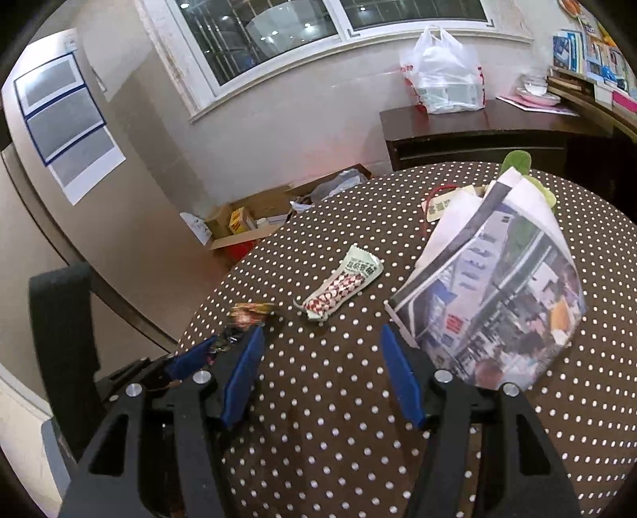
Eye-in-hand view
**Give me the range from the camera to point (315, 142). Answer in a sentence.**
Along the camera's viewing axis, point (315, 142) is 37.9 inches out.

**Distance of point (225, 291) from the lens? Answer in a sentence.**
The distance from the camera to point (225, 291) is 9.9 inches.

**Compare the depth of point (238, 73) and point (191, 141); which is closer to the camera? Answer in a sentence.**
Of point (238, 73) and point (191, 141), the one in front from the camera's view is point (238, 73).

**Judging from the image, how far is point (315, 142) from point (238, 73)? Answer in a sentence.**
In the real scene, point (315, 142) and point (238, 73) are separated by 21.6 inches, point to point.

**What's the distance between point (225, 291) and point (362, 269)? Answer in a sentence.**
From point (225, 291) to point (362, 269) it is 5.9 inches.

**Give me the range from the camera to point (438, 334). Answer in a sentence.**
Along the camera's viewing axis, point (438, 334) is 4.7 inches out.

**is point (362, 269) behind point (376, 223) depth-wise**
No

